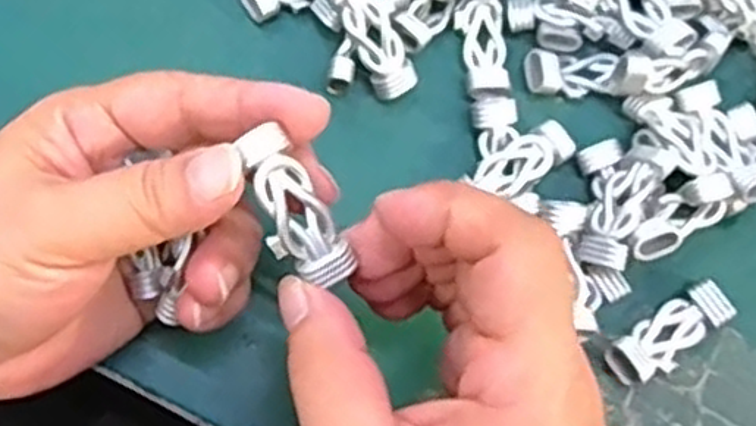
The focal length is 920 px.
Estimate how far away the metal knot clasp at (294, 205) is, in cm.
23.8
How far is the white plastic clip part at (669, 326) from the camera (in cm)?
29.7
